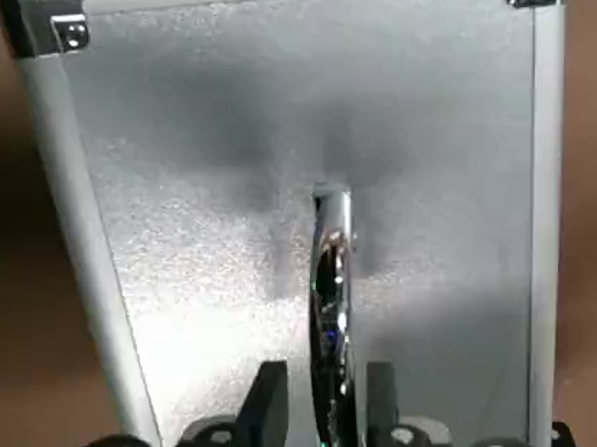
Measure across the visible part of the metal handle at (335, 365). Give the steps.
True span: about 1.1 cm
Opposite edges: (310, 366), (353, 365)
Span in the image = sqrt((353 - 310)^2 + (366 - 365)^2) = 43 px
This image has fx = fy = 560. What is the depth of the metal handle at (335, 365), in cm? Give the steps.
Distance = focal length * true span / span in the image = 560 * 1.1 / 43 = 14.3 cm
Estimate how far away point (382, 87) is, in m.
0.161
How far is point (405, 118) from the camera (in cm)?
16.4
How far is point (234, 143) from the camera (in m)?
0.154
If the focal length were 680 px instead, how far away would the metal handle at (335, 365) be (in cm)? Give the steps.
Distance = focal length * true span / span in the image = 680 * 1.1 / 43 = 17.4 cm
